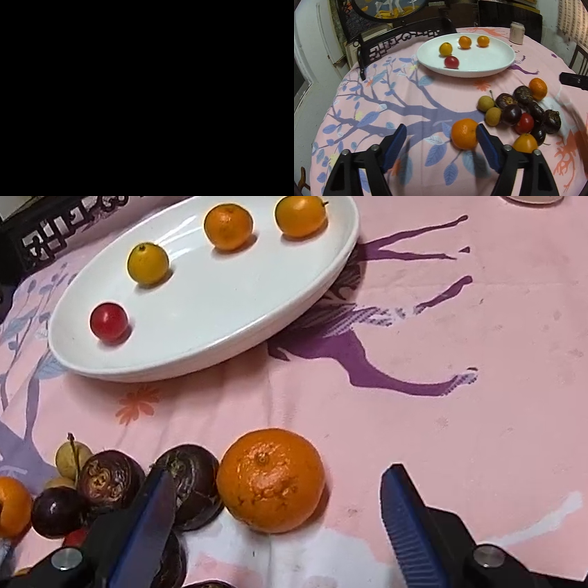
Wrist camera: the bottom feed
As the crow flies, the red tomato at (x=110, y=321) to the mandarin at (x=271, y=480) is 7.5 in.
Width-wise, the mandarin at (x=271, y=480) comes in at 1.8 in.
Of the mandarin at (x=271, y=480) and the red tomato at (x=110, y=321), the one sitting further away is the red tomato.
